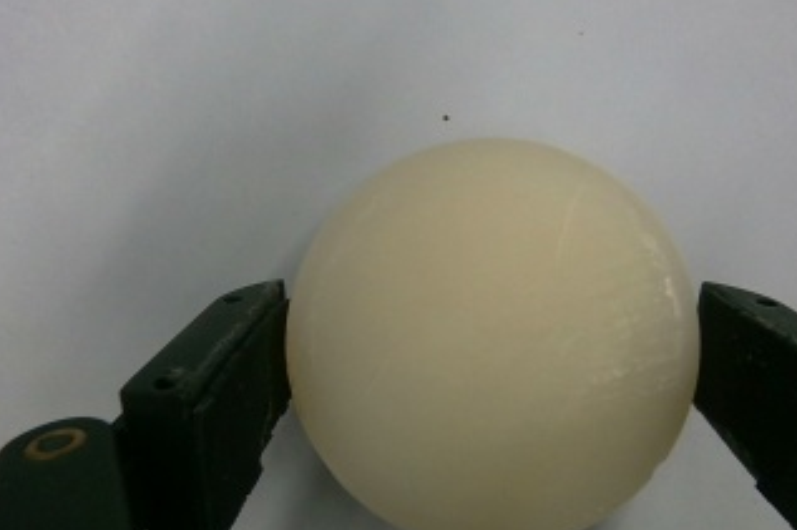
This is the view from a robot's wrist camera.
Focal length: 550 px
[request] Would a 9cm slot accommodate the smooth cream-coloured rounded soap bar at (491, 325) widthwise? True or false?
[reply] true
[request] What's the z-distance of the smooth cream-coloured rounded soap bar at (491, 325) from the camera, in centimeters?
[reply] ~7.5cm
